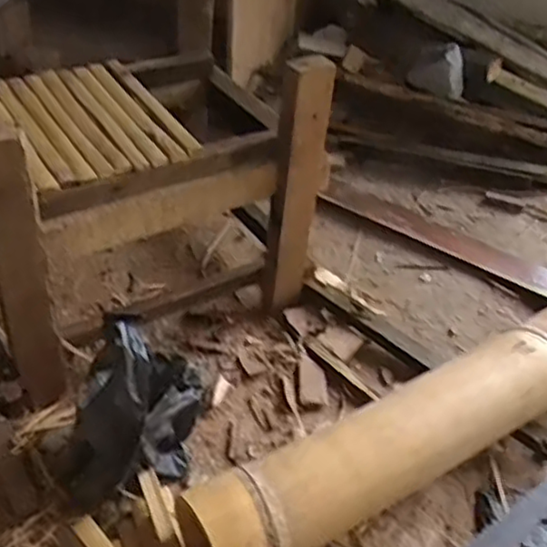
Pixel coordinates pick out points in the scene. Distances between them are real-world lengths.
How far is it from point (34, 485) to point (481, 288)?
2.599 feet

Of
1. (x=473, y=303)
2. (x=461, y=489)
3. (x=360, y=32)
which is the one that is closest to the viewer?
(x=461, y=489)

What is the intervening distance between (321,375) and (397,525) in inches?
9.44

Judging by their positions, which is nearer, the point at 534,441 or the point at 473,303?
the point at 534,441

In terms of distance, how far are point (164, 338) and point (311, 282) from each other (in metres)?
0.252

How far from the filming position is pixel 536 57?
5.514 feet

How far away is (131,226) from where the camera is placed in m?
0.869

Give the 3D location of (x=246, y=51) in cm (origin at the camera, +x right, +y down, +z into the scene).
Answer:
(-6.2, -50.9, 156.7)

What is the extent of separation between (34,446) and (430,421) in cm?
50.3

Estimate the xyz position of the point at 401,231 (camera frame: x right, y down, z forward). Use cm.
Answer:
(24.1, -7.8, 127.6)

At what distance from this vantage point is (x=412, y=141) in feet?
4.902

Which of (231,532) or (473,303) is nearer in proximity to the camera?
(231,532)

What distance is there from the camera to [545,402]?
2.918ft

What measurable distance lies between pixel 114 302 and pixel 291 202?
0.349m

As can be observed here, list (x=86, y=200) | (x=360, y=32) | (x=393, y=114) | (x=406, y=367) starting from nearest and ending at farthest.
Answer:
(x=86, y=200)
(x=406, y=367)
(x=393, y=114)
(x=360, y=32)

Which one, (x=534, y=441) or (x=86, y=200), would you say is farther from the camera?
(x=534, y=441)

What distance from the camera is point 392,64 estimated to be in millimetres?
1589

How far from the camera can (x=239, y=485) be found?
2.314 ft

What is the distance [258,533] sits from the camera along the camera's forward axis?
27.02 inches

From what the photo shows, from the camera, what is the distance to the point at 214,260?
1209 millimetres

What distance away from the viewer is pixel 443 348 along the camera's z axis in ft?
3.505

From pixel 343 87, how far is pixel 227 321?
703mm

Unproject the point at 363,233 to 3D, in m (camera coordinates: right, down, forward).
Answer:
(0.170, -0.075, 1.281)
